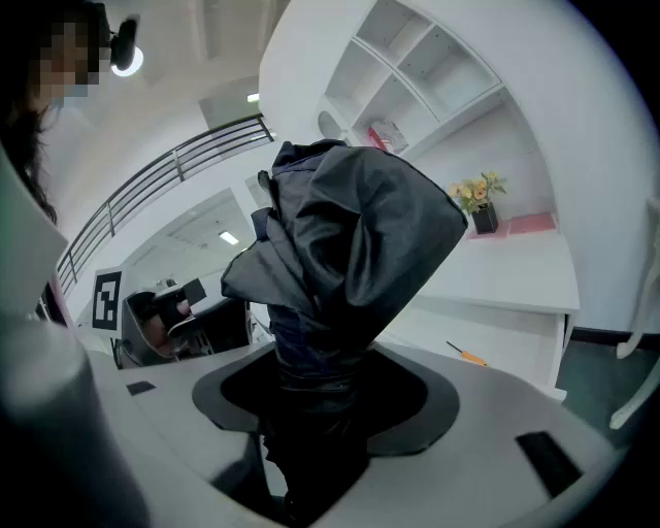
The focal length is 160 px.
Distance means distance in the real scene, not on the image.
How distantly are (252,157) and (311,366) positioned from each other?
2569 mm

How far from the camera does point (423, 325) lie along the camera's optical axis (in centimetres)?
52.7

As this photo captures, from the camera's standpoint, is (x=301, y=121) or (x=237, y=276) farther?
(x=301, y=121)

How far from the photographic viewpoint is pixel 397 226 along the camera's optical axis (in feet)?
0.241

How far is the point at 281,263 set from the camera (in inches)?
3.28

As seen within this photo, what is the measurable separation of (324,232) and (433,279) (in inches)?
24.42

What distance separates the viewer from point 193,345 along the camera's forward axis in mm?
132

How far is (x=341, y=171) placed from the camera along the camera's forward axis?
78 millimetres

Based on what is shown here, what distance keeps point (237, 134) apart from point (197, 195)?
112.0cm

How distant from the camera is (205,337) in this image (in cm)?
13.6

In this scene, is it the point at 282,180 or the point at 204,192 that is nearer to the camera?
the point at 282,180

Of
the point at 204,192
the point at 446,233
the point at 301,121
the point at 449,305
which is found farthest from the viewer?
the point at 204,192

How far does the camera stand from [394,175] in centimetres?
7.3

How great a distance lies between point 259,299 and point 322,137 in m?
1.305

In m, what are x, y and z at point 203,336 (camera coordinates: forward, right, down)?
(0.135, -0.138, 0.079)

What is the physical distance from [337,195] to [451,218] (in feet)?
0.203

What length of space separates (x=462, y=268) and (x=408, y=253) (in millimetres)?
618

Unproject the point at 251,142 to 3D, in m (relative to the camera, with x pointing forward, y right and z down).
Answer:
(1.833, -1.163, -1.824)

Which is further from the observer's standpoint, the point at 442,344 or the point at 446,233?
the point at 442,344

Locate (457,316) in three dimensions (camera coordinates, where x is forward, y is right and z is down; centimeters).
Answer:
(45.2, 45.9, 18.3)

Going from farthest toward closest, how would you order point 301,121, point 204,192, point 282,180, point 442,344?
point 204,192, point 301,121, point 442,344, point 282,180

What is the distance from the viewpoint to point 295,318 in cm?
8.3

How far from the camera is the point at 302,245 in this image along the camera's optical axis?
78mm
